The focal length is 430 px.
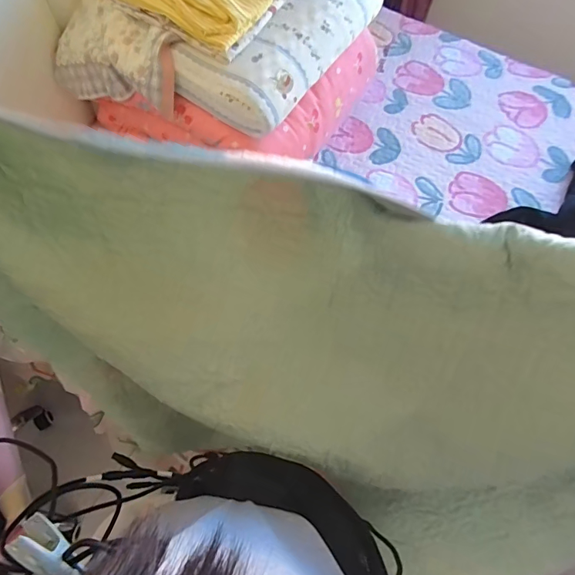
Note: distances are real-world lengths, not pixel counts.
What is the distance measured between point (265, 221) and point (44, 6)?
834 millimetres

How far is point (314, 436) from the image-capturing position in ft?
1.553

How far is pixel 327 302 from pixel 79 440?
114.7 centimetres

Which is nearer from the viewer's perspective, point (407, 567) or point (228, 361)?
point (228, 361)

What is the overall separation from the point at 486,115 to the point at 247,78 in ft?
2.514

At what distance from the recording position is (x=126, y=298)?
39.6 cm

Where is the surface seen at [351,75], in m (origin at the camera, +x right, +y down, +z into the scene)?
(0.144, -0.500, 1.045)

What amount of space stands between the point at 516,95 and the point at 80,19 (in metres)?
1.158

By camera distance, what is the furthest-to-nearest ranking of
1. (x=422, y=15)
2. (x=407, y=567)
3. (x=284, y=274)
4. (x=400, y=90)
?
(x=422, y=15)
(x=400, y=90)
(x=407, y=567)
(x=284, y=274)

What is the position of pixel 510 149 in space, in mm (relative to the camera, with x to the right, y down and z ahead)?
(580, -364, 1213)

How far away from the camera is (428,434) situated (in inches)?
18.03

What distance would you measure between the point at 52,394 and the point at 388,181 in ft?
3.727

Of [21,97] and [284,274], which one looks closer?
[284,274]

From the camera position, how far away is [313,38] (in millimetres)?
864

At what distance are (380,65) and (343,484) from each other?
1.172 metres

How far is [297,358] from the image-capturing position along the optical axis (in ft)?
1.590

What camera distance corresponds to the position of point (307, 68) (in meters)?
0.861

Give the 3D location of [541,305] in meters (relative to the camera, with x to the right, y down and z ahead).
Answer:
(0.227, 0.017, 0.416)

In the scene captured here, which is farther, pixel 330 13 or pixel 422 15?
pixel 422 15

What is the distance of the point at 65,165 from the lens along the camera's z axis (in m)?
0.387

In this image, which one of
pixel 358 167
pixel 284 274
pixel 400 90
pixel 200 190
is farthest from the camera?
pixel 400 90

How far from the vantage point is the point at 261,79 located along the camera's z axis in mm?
813

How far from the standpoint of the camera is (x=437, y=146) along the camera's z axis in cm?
121.5
